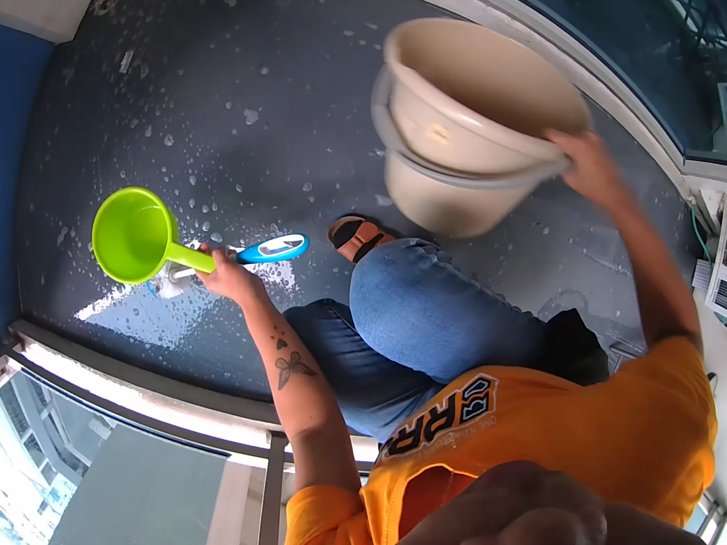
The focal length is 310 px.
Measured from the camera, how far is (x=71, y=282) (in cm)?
63.6

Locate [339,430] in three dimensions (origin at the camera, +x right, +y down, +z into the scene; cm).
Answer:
(-3.0, 21.3, 38.4)

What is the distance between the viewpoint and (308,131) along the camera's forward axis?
2.121 feet

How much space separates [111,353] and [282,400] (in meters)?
0.761

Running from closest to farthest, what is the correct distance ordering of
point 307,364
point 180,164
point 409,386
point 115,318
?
point 307,364 < point 409,386 < point 180,164 < point 115,318

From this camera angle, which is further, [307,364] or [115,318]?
[115,318]

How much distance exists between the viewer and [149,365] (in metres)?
0.739

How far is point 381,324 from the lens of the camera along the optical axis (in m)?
0.290

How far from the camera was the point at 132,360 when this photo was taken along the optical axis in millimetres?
730

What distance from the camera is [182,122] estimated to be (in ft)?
1.944

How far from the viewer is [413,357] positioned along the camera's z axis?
304 mm

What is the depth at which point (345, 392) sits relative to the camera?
0.460 metres

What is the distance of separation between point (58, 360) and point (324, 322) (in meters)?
0.859

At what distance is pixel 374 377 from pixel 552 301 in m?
0.702

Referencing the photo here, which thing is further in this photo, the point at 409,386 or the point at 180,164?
the point at 180,164

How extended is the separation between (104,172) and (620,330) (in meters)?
1.899

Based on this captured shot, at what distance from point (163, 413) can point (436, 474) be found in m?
0.740

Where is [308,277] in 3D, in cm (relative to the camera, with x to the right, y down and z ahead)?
(-12.9, 1.1, 73.2)

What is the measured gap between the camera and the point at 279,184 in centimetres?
67.2

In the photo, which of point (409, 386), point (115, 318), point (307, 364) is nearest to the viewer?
point (307, 364)

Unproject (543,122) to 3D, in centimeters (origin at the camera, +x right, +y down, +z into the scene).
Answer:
(30.5, -24.8, 41.6)

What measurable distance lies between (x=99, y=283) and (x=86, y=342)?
25.1cm
